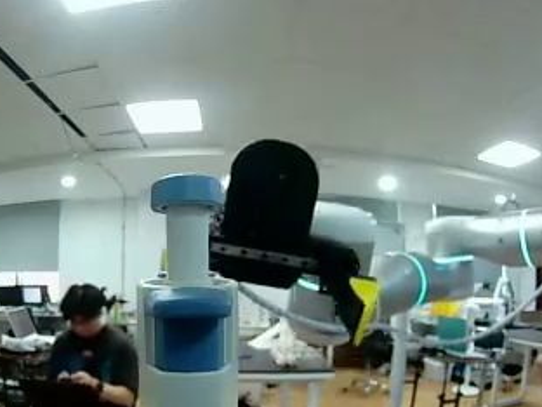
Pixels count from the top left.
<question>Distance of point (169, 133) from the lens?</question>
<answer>approximately 3.54 m</answer>
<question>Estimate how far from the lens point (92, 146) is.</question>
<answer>approximately 3.56 m</answer>
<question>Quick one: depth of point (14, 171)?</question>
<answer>approximately 3.49 m</answer>
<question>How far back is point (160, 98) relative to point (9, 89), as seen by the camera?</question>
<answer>approximately 0.66 m</answer>
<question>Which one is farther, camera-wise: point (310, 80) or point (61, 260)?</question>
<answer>point (61, 260)</answer>
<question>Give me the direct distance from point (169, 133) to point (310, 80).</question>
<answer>approximately 1.55 m</answer>
